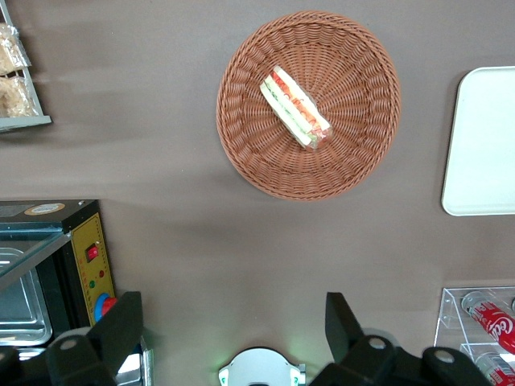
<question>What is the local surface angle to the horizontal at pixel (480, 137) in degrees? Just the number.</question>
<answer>0</answer>
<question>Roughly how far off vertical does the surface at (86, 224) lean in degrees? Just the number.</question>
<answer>0</answer>
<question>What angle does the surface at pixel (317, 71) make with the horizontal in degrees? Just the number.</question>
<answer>4</answer>
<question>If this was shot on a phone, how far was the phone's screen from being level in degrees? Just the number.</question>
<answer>17</answer>
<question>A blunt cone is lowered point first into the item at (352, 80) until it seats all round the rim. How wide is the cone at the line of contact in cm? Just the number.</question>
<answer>27</answer>
